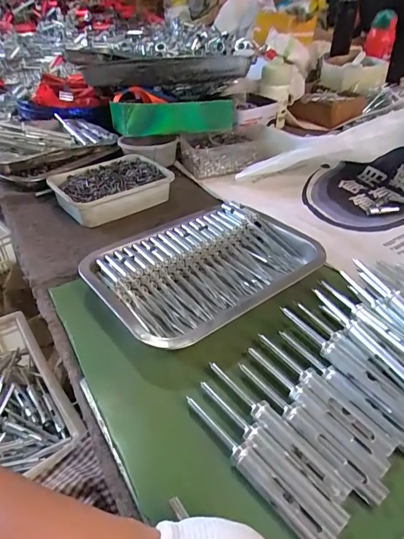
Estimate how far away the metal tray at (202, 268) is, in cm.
46.1
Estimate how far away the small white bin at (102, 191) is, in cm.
62.9
